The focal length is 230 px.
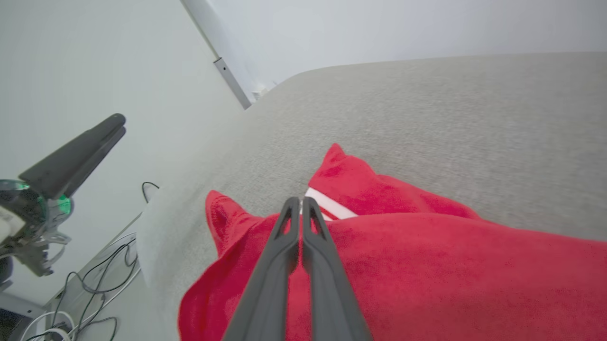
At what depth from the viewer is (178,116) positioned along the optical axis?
860 millimetres

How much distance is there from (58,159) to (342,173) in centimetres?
20.9

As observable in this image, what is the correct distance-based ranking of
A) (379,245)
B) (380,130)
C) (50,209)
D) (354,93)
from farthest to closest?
(354,93) > (380,130) > (50,209) > (379,245)

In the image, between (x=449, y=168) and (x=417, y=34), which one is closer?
(x=449, y=168)

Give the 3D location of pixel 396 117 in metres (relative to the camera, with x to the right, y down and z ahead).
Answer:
(0.097, -0.056, 0.239)

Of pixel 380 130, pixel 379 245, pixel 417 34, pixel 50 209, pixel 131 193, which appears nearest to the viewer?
pixel 379 245

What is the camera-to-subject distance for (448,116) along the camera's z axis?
0.208 metres

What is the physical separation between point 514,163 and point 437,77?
15.7 centimetres

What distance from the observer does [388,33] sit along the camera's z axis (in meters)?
0.561

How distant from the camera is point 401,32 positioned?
541 millimetres

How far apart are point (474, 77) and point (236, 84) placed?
2.964 ft

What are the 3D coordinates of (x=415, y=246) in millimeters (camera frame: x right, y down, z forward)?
(49, 33, 100)

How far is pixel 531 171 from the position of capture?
14.4 cm

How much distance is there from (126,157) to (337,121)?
0.824 metres

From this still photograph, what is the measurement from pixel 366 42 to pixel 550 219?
24.21 inches

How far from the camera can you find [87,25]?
618 mm

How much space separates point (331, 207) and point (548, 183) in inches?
5.25

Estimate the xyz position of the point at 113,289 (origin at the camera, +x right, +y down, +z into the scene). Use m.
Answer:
(-0.678, 0.426, 0.806)

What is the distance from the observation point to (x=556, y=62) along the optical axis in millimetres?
213

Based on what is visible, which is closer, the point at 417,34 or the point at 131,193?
the point at 417,34

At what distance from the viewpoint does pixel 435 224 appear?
10.5 centimetres

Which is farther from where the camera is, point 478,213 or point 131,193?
point 131,193

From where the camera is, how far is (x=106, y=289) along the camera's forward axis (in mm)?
819
